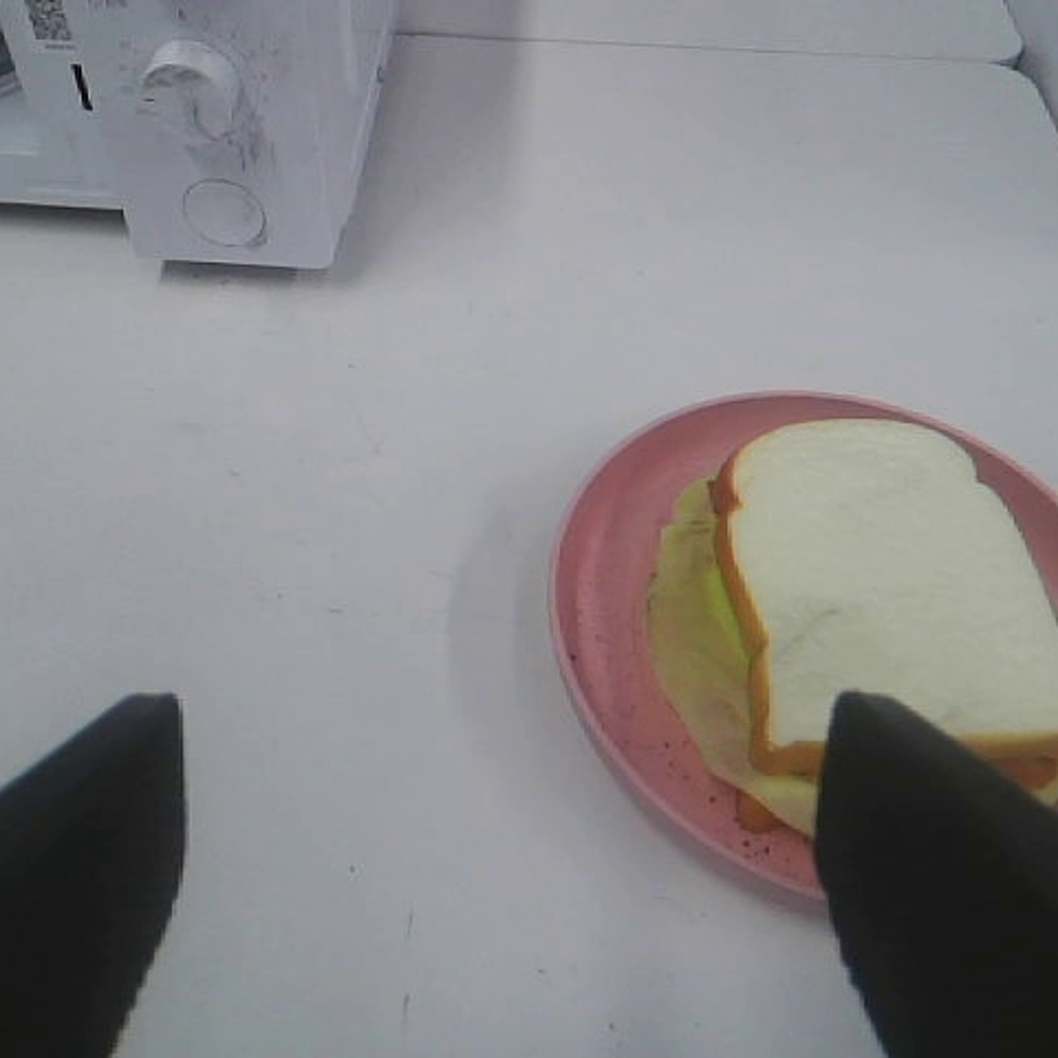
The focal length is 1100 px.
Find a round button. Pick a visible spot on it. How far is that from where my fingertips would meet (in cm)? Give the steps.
Where the fingertips would meet: at (507, 773), depth: about 12.0 cm
Round button: at (225, 214), depth: about 49.4 cm
Forward = object depth - fingertip depth = 49.4 - 12.0 = 37.4 cm
Right of the fingertips: about -12.5 cm
Down from the fingertips: about -15.3 cm
Total distance = sqrt(forward^2 + right^2 + down^2) = sqrt(37.4^2 + (-12.5)^2 + (-15.3)^2) = 42.3 cm
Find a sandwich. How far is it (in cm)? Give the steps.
Location: (847, 556)
Opposite edges: (689, 727), (1028, 558)
Size in the image = sqrt((1028 - 689)^2 + (727 - 558)^2) = 379 px
Physical size: about 12.7 cm
Depth = focal length * physical size / size in the image = 1100 * 12.7 / 379 = 36.9 cm
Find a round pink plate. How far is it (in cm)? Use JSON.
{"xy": [602, 563], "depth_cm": 42.1}
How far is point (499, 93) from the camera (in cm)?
64.6
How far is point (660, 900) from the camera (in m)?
0.351
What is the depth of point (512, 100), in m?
0.642
